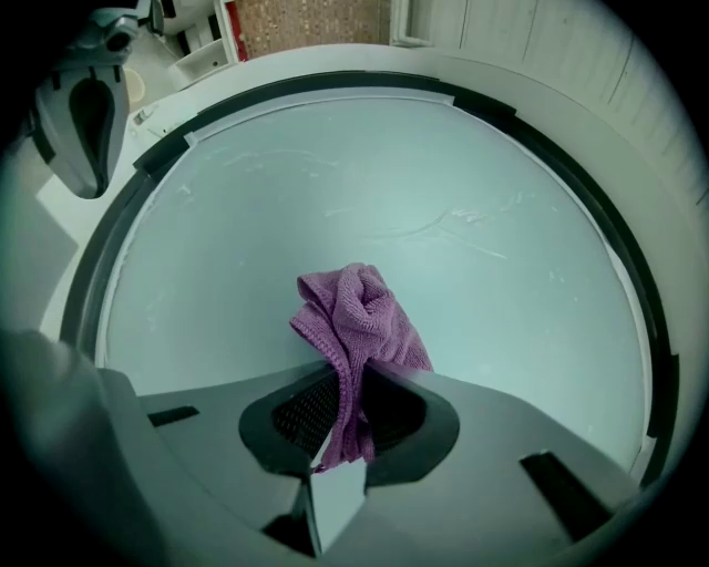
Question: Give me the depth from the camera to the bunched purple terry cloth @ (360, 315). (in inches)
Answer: 4.1

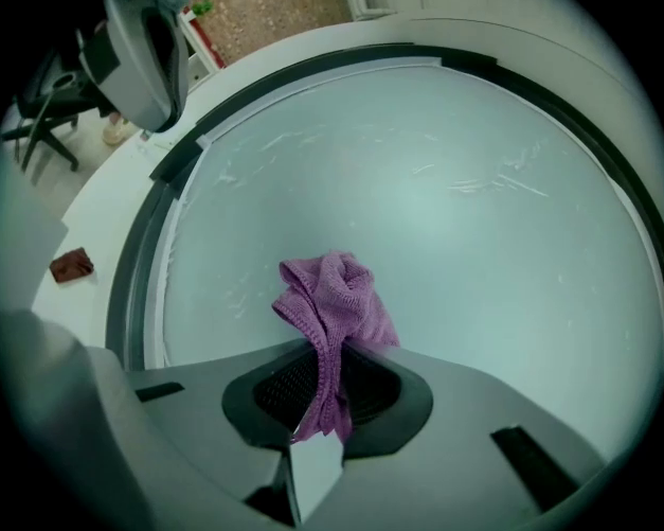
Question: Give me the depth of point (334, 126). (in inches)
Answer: 10.1

